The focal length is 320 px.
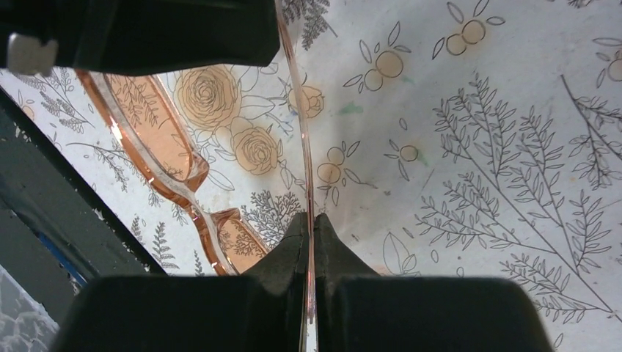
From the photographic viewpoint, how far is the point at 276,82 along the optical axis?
0.535ft

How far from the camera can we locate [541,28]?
0.129 meters

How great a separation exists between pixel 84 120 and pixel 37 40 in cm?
17.2

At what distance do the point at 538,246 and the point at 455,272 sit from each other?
4.1cm

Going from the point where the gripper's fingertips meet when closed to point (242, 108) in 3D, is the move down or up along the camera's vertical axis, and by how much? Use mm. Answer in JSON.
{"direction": "up", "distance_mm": 57}

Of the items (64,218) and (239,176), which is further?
(64,218)

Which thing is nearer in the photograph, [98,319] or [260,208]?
[98,319]

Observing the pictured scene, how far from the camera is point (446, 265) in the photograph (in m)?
0.167

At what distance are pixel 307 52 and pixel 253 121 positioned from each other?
0.151ft

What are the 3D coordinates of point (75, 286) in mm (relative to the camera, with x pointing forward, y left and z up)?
(245, 186, -83)

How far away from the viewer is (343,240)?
178 mm

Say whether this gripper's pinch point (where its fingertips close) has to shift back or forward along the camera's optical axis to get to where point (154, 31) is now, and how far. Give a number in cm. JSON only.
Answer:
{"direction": "back", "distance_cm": 5.8}

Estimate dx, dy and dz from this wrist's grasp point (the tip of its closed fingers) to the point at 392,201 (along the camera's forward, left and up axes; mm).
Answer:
(16, -42, 7)

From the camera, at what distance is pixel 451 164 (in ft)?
0.499

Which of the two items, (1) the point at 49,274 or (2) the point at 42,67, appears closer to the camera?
(2) the point at 42,67

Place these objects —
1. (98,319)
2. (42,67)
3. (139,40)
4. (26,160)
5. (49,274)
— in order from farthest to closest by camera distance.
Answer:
1. (49,274)
2. (26,160)
3. (139,40)
4. (42,67)
5. (98,319)

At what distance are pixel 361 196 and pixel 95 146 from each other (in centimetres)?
17.4

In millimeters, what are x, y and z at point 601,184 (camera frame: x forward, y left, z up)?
(139, -127, -2)

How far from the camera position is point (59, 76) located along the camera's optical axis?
0.645 feet

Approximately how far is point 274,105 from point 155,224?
4.67 inches

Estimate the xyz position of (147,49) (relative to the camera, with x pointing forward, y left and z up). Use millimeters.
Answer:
(91, 48, 38)

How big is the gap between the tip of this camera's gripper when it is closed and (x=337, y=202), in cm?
2.8

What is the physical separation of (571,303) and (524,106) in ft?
0.334

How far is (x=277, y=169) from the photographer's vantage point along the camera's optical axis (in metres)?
0.177

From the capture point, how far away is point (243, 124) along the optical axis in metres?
0.174

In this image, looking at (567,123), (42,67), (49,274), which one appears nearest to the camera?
(42,67)

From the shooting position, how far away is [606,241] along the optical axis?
14.4 centimetres
